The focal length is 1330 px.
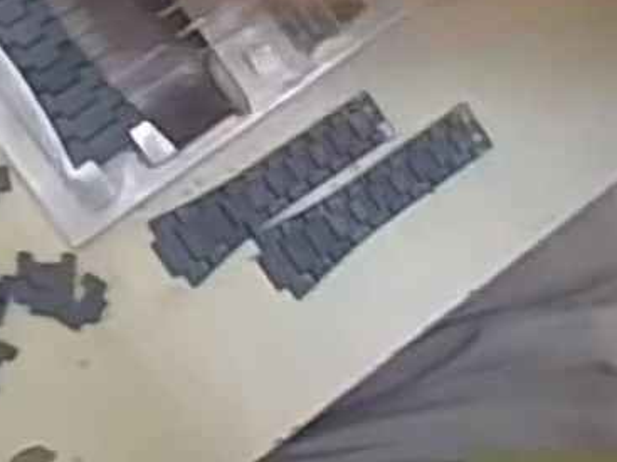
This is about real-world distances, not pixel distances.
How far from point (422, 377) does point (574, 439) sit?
0.072 metres

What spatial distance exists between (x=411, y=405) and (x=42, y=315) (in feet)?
0.676

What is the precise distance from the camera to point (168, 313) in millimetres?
433

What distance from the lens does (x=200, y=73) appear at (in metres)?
0.416

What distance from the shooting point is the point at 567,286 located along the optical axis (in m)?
0.614

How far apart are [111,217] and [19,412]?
0.068 metres

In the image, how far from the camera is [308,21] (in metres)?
0.419

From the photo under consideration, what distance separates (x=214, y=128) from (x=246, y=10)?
3.9 centimetres

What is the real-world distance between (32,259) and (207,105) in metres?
0.074

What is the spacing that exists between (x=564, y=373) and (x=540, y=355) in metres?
0.013

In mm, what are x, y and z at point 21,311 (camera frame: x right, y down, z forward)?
(-90, 25, 426)

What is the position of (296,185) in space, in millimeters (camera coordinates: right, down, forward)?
(-4, -15, 436)

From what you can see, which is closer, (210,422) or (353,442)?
(210,422)

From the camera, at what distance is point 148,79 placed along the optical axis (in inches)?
16.30

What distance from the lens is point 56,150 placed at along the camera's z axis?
41.3 cm

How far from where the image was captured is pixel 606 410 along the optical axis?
0.589m

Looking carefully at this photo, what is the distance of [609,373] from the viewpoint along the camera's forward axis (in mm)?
602

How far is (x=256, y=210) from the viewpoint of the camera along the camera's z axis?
1.425 ft

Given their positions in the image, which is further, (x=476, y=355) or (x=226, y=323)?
(x=476, y=355)

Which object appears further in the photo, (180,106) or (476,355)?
(476,355)

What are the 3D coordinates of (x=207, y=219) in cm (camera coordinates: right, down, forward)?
(-3.2, -0.4, 43.2)
